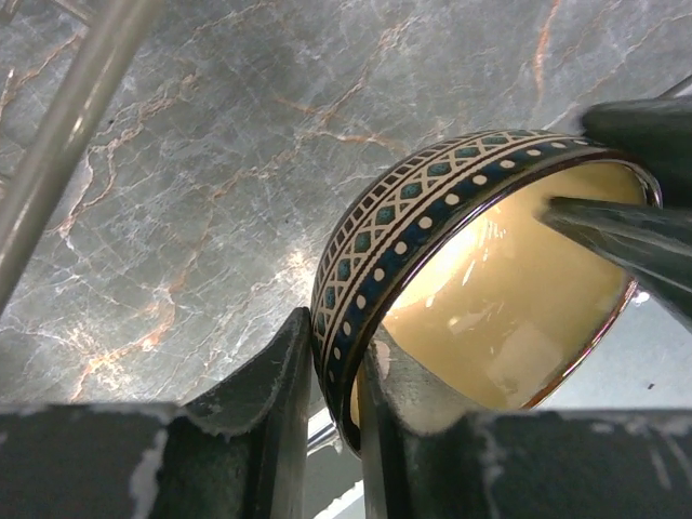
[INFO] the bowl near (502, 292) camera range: 170 millimeters
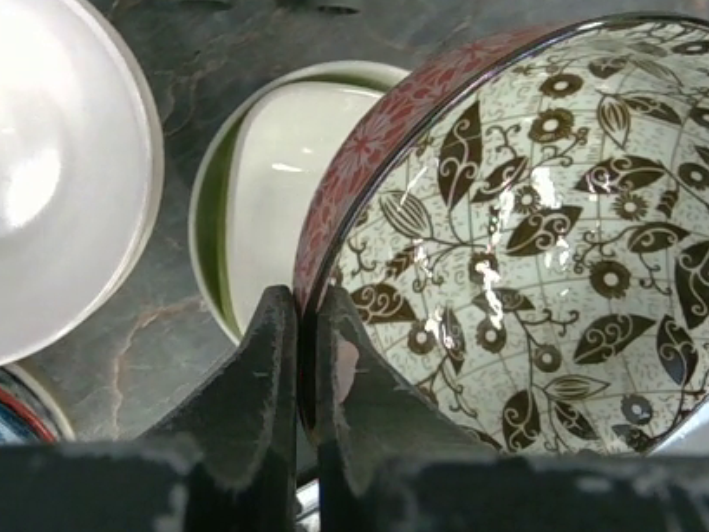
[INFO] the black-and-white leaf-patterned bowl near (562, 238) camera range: 199 millimeters
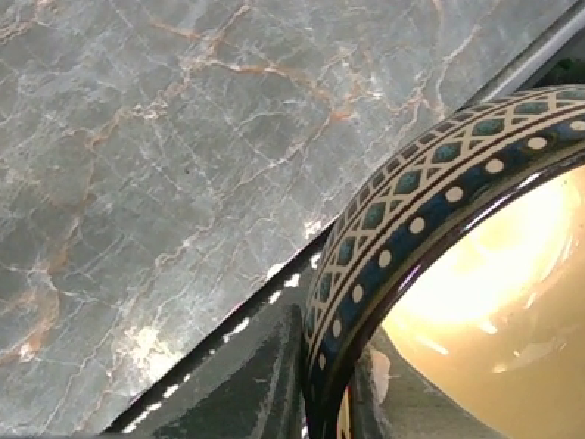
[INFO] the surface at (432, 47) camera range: 358 millimeters
